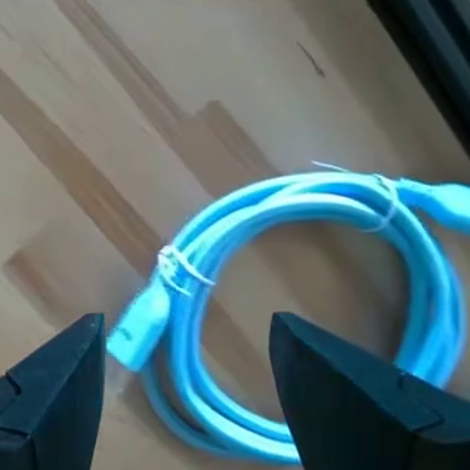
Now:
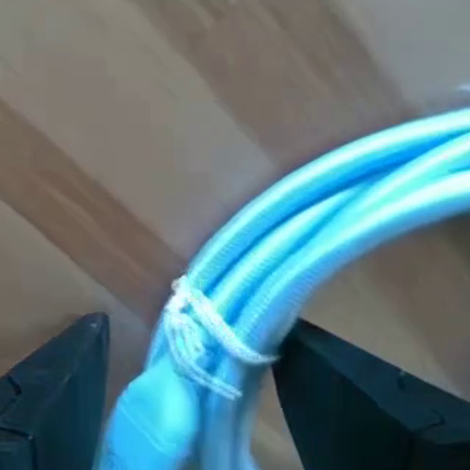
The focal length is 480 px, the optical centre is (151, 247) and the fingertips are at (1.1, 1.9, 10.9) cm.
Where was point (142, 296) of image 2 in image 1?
[143, 263]
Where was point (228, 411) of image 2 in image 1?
[187, 307]
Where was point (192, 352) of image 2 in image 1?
[172, 276]
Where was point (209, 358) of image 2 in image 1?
[179, 279]
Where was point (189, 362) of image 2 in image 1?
[169, 280]
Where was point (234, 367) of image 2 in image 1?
[192, 282]
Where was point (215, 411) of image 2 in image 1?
[179, 309]
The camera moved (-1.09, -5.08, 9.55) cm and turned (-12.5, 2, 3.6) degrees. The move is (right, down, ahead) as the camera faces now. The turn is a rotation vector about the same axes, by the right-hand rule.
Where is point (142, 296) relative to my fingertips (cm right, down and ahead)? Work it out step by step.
Same point in image 1: (143, 263)
Lens distortion: small
Without the rotation = (143, 263) rotated by (12.5, -2, -3.6) degrees = (124, 158)
Disparity in y = 158 - 296 = -138 px
Pixels from centre = 158 - 247 = -89 px
Depth = (focal length × move down - pixels from centre × move ahead) / disparity = (480 × (-5.08) - (-89) × 9.55) / (-138) = (-2438.4 - (-849.95)) / (-138) = -1588.45 / (-138) = 11.5 cm
Right of the camera = (x - centre x) × depth / focal length = (142 - 151) × 11.5 / 480 = -0.2 cm
Down from the camera = (y - centre y) × depth / focal length = (296 - 247) × 11.5 / 480 = 1.2 cm
Offset = (right, down, depth) - fingertips = (-0.2, 1.2, 11.5) - (1.1, 1.9, 10.9) = (-1.3, -0.7, 0.6) cm
Between the fingers? maybe
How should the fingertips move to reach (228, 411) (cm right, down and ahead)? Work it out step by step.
Same point in image 1: (187, 307)
Lens distortion: small
Without the rotation = (187, 307) rotated by (12.5, -2, -3.6) degrees = (170, 200)
Disparity in y = 200 - 411 = -211 px
Pixels from centre = 200 - 247 = -47 px
Depth = (focal length × move down - pixels from centre × move ahead) / disparity = (480 × (-5.08) - (-47) × 9.55) / (-211) = (-2438.4 - (-448.85)) / (-211) = -1989.55 / (-211) = 9.4 cm
Right of the camera = (x - centre x) × depth / focal length = (228 - 151) × 9.4 / 480 = 1.5 cm
Down from the camera = (y - centre y) × depth / focal length = (411 - 247) × 9.4 / 480 = 3.2 cm
Offset = (right, down, depth) - fingertips = (1.5, 3.2, 9.4) - (1.1, 1.9, 10.9) = (0.4, 1.3, -1.5) cm
Between the fingers? yes
